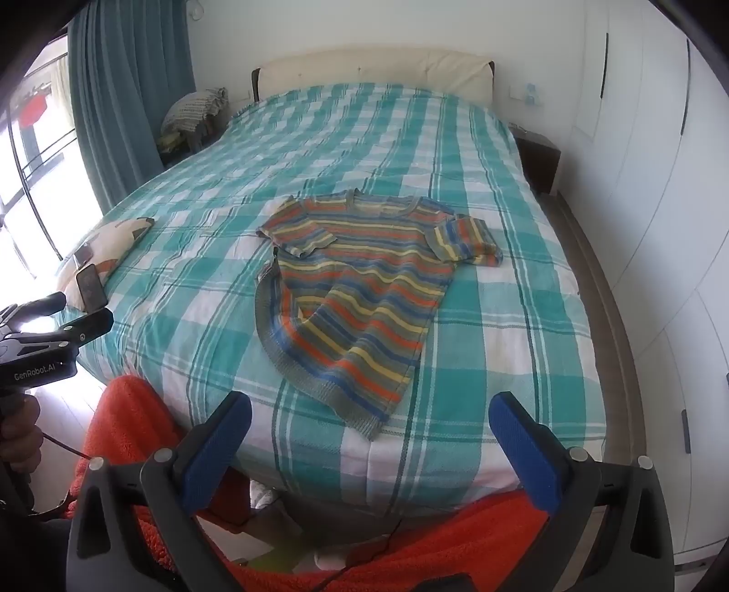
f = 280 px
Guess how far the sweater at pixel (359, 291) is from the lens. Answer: 0.433 m
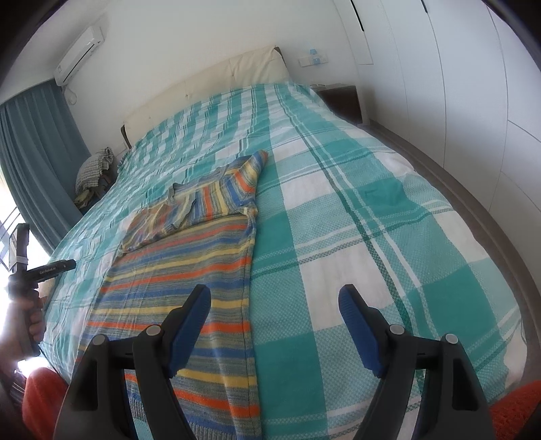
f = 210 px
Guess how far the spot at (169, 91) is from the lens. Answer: 1.358 m
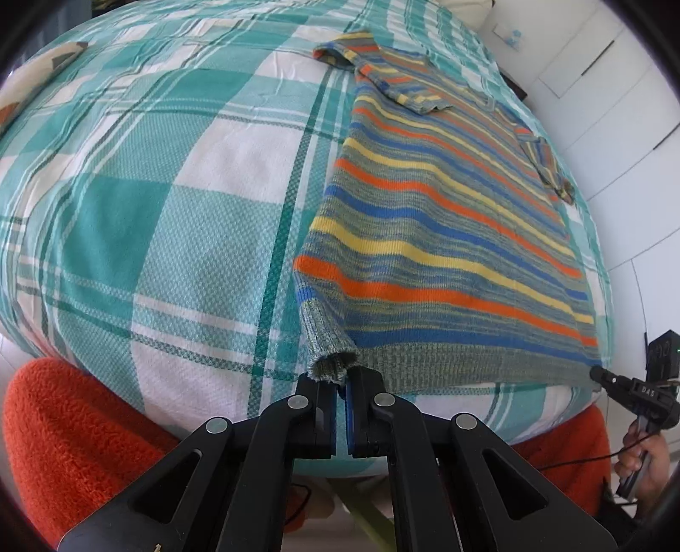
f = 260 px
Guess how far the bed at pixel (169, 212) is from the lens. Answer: 0.130 m
